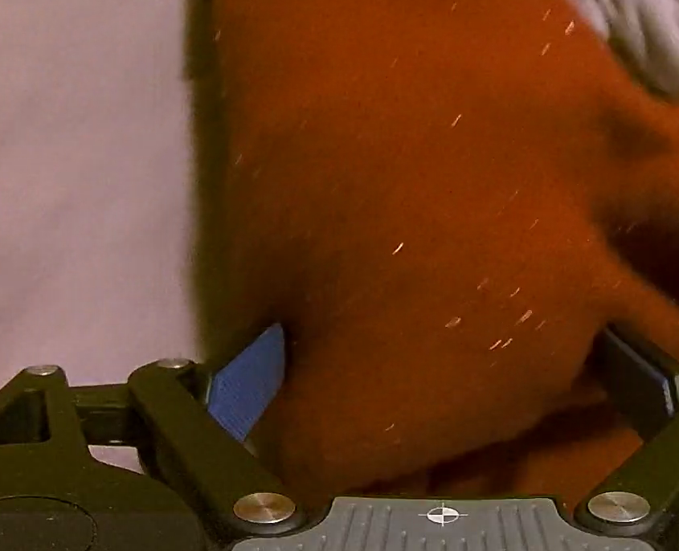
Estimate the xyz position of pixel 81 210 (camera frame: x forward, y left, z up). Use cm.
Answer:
(20.6, 9.5, 2.1)

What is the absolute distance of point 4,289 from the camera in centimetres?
17.8

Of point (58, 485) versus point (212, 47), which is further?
point (212, 47)

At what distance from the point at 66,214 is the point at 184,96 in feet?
0.275

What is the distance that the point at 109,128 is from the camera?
23.1 cm

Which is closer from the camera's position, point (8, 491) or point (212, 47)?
point (8, 491)

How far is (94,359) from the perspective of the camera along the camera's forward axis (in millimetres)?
178

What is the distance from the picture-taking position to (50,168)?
210 millimetres

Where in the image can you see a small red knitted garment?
[423,157]

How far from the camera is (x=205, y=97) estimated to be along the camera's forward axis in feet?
0.856

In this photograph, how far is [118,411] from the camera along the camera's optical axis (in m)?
0.096

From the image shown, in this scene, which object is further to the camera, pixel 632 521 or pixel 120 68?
pixel 120 68

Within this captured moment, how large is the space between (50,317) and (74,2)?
0.173 meters

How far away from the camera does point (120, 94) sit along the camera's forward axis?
24.3 centimetres

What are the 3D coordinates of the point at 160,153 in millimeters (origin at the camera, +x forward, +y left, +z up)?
(234, 73, 47)

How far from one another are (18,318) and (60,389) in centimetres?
10.2

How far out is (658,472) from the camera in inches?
2.63

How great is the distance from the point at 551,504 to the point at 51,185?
0.666ft
